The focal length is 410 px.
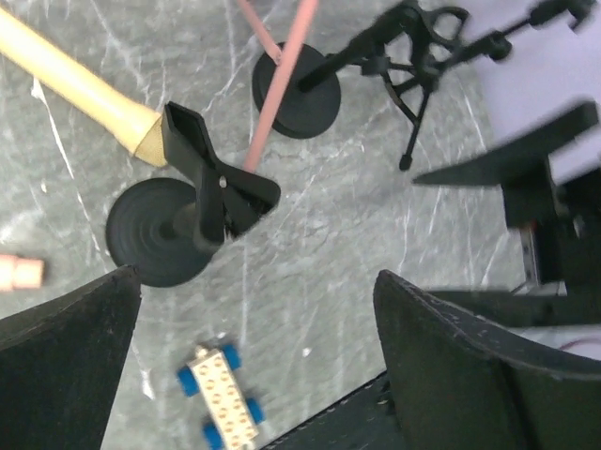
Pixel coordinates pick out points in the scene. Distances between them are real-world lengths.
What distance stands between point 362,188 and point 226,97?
0.205 metres

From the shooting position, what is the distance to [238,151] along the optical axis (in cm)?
44.9

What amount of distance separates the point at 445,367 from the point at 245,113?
41.0 cm

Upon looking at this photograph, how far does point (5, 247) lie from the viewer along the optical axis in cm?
33.6

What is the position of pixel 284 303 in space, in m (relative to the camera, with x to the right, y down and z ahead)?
(-0.019, 0.089, 0.463)

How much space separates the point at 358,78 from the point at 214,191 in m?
0.394

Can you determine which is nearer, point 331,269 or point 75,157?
point 75,157

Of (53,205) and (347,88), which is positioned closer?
(53,205)

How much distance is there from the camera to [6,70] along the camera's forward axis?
1.133 ft

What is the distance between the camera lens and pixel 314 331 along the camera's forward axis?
479 mm

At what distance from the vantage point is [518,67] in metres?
0.639

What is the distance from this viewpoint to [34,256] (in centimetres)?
34.6

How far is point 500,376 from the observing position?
2.73 inches

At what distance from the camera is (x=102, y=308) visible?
0.112 m

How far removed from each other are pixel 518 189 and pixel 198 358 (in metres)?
0.321

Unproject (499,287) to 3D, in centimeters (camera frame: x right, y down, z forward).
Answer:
(30.4, 9.6, 64.1)

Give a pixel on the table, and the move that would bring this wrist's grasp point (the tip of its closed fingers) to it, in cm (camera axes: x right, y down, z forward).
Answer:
(328, 282), offset (4.9, 5.1, 34.5)

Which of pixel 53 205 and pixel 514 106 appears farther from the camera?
pixel 514 106

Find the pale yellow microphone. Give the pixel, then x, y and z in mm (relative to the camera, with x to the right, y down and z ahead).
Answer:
(55, 70), at (-212, -134, 336)
